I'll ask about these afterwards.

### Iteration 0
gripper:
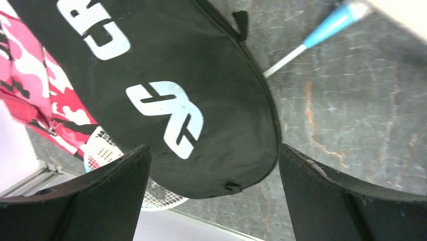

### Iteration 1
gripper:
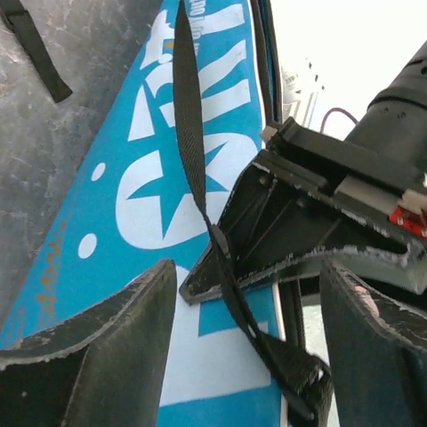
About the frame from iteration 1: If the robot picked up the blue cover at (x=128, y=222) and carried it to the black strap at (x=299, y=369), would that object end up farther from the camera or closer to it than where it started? closer
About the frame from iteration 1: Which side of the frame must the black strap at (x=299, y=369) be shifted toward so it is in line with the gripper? left
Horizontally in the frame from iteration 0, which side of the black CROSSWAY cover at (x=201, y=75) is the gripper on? right
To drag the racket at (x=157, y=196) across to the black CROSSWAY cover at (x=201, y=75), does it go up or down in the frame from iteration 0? up
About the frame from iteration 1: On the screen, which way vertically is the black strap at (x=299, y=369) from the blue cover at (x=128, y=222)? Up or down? down
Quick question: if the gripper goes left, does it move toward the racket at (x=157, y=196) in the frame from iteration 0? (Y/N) Y
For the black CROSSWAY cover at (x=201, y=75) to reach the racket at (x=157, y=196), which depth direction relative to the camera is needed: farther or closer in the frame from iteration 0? farther
